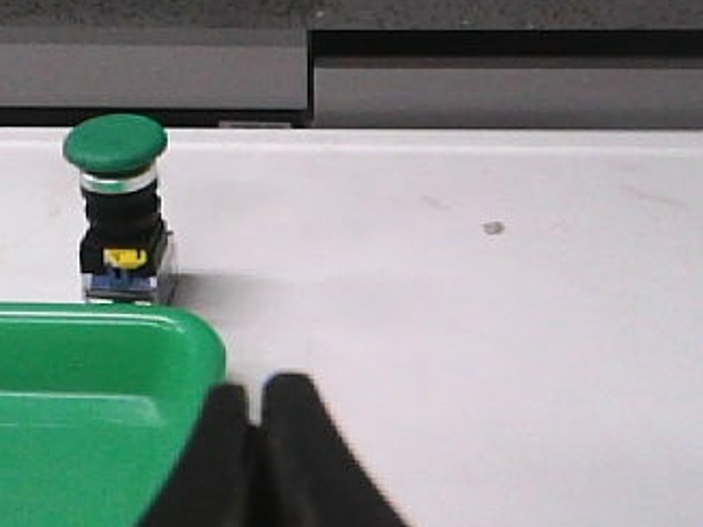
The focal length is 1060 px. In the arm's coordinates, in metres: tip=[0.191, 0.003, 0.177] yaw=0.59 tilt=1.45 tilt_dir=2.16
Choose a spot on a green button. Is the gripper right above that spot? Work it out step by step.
Green button: pixel (123, 205)
Spot straight below the gripper: below the image
Gap right in the image ≈ -0.054 m
Gap up in the image ≈ 0.249 m
Image right, in the arm's axes = (cos(yaw), sin(yaw)) = (cos(0.59), sin(0.59)) = (0.831, 0.556)
Image up, in the arm's axes = (-sin(yaw), cos(yaw)) = (-0.556, 0.831)
Move = gap right × image right + gap up × image up = -0.054 × (0.831, 0.556) + 0.249 × (-0.556, 0.831) = (-0.183, 0.177) m
Target = tip + move = (0.191, 0.003) + (-0.183, 0.177) = (0.008, 0.180) m
Distance to move = √((-0.183)² + 0.177²) = 0.255 m
Lined up (within 0.02 m)? 0.255 ≥ 0.02, so no
